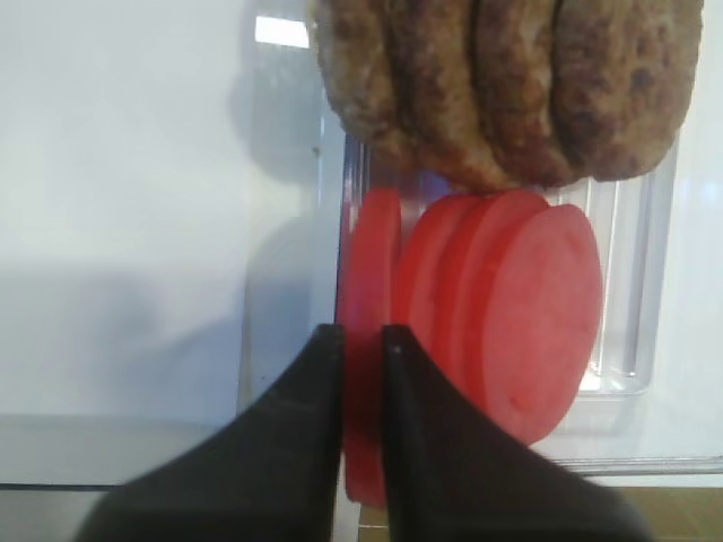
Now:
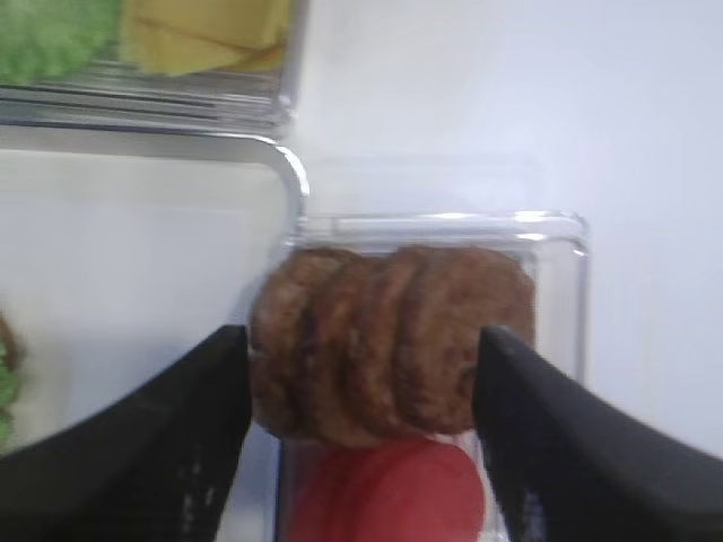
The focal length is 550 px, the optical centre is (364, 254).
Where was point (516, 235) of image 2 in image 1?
out of view
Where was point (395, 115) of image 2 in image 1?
out of view
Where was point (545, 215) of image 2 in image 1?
out of view
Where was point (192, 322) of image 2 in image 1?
[189, 23]
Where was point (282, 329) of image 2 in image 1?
out of view
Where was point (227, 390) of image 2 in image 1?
on the gripper
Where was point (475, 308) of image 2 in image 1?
out of view
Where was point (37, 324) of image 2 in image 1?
out of view
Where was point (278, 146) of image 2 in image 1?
out of view
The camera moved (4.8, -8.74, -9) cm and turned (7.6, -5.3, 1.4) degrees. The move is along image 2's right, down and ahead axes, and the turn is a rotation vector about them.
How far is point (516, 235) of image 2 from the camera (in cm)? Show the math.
Match in image 1: out of view, so can't triangulate
Depth by eye ≈ 29.1 cm
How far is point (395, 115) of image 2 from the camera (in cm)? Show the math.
Match in image 1: out of view, so can't triangulate
Depth by eye ≈ 29.5 cm
